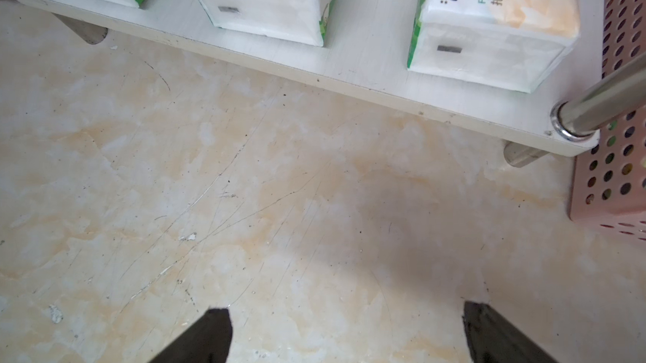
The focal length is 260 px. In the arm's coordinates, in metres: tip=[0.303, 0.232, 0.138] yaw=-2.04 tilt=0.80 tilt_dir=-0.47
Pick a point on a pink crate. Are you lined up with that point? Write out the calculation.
Pink crate: at (623, 201)
Spot straight below the gripper: (348, 300)
Error right in the image ≈ 0.197 m
Error up in the image ≈ 0.065 m
Image right, in the arm's axes = (cos(yaw), sin(yaw)) = (cos(-2.04), sin(-2.04)) = (-0.452, -0.892)
Image up, in the arm's axes = (-sin(yaw), cos(yaw)) = (0.892, -0.452)
Move = error right × image right + error up × image up = 0.197 × (-0.452, -0.892) + 0.065 × (0.892, -0.452) = (-0.031, -0.205) m
Goal = tip + move = (0.303, 0.232) + (-0.031, -0.205) = (0.272, 0.027) m
Distance to move = √((-0.031)² + (-0.205)²) = 0.207 m
Lined up (within 0.02 m)? 0.207 ≥ 0.02, so no
